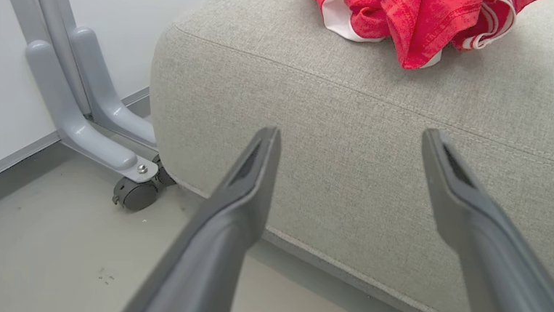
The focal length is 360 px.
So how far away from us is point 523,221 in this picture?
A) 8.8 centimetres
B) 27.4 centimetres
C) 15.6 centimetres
B
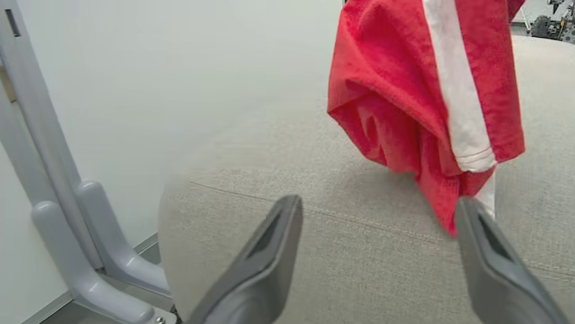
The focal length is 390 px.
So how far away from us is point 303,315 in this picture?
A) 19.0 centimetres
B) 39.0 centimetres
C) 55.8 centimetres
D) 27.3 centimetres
B
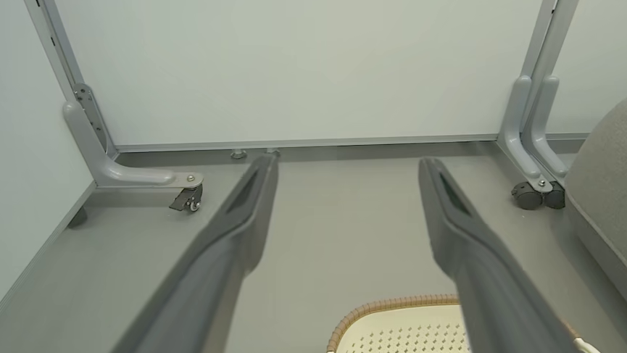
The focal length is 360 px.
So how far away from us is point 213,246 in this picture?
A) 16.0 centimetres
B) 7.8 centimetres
B
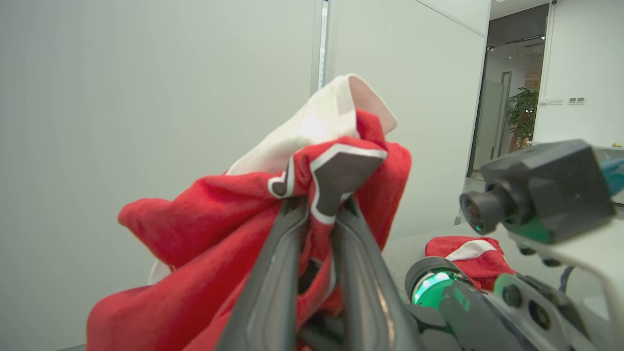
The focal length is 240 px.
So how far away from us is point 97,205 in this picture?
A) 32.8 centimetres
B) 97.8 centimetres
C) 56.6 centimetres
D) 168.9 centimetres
C
